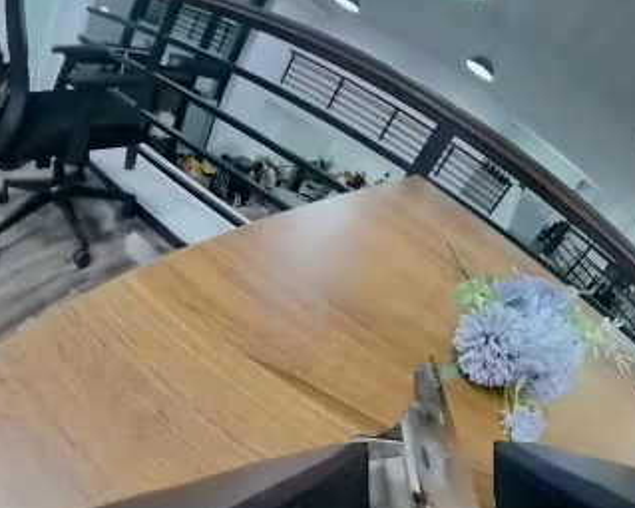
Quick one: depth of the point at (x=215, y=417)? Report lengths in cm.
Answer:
I'd say 12.4 cm.
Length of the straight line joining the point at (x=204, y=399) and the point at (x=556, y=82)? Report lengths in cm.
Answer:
Looks like 689.4 cm.
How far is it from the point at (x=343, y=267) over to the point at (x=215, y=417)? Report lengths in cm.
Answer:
Estimated: 15.9 cm.
